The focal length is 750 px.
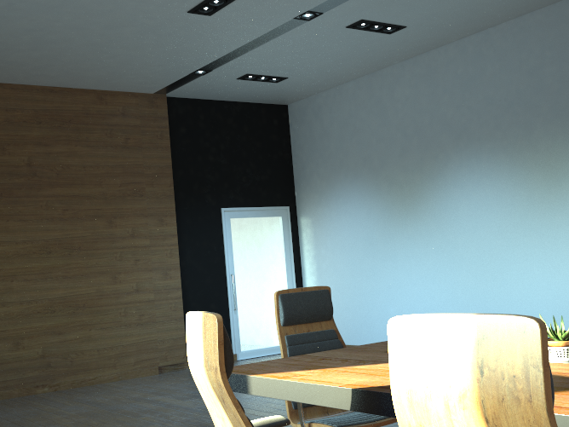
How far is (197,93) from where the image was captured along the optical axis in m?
10.3

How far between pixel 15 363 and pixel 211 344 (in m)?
7.06

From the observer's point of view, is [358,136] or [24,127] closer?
[24,127]

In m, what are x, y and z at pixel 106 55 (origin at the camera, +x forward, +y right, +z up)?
(8.25, -1.94, 1.72)

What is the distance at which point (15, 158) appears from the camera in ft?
29.2

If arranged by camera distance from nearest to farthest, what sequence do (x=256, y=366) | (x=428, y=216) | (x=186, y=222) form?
1. (x=256, y=366)
2. (x=428, y=216)
3. (x=186, y=222)

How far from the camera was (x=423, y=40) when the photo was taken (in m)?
8.83

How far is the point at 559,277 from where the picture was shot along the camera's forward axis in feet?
26.1

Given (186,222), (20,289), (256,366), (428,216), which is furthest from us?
(186,222)

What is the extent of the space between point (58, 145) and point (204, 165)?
2.15 meters

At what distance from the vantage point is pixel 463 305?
29.3 ft

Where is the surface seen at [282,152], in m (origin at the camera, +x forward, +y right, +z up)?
(11.42, -0.04, 0.92)

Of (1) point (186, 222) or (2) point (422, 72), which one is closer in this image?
(2) point (422, 72)

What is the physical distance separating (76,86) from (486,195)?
16.8 feet

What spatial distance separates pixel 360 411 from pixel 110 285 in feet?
23.7

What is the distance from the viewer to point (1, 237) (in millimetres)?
8690

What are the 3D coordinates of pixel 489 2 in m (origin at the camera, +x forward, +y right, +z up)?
(7.73, 2.04, 2.10)

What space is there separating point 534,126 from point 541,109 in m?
0.19

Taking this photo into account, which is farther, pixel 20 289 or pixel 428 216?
pixel 428 216

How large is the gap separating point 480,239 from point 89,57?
4.84 metres

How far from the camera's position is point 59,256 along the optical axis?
9.08 meters

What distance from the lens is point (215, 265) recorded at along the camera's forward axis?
10.5 meters

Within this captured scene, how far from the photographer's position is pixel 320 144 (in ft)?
36.0
